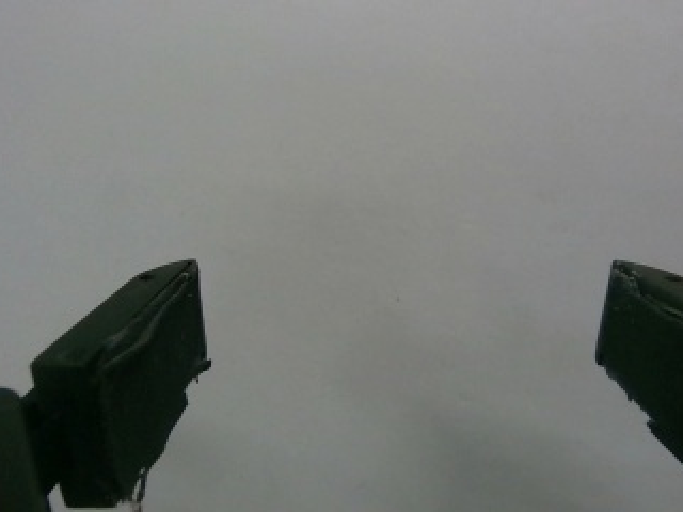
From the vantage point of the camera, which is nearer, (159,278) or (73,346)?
(73,346)

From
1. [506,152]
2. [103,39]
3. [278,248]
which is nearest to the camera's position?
[278,248]

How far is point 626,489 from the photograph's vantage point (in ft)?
0.411

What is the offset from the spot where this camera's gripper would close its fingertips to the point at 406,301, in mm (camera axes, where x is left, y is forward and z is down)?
(-9, 48, 9)

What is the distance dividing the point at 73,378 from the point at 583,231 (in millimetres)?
174

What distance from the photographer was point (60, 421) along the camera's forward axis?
63 millimetres

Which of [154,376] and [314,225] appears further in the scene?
[314,225]

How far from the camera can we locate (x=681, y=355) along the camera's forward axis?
7.1 cm

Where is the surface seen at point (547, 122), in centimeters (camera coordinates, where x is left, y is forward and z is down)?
(-9.6, 21.2, -6.2)

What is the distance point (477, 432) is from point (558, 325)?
4.8 centimetres

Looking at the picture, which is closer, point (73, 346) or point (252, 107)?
point (73, 346)

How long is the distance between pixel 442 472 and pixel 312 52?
8.28 inches

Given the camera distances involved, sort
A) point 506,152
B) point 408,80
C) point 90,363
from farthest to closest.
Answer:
point 408,80 → point 506,152 → point 90,363

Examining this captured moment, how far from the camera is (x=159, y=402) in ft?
0.250

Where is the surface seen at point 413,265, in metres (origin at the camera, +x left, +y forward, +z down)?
(-0.026, 0.168, 0.004)

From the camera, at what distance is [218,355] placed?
0.151m

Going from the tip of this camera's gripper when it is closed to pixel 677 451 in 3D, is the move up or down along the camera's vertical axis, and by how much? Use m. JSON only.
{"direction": "down", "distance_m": 0.026}

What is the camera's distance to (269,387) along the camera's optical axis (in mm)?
144

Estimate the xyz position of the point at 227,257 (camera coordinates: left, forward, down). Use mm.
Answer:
(42, 172, 0)

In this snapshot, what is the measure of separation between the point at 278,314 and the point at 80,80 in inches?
6.80

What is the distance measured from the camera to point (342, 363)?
0.148 meters

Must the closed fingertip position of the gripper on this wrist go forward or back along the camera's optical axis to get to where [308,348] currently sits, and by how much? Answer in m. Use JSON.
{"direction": "forward", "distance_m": 0.039}

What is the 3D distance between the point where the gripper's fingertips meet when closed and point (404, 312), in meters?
0.048

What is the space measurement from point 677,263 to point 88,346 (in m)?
0.190

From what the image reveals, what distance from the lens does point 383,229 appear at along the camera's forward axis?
7.01 inches

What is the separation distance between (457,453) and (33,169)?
0.201m

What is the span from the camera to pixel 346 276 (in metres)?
0.166
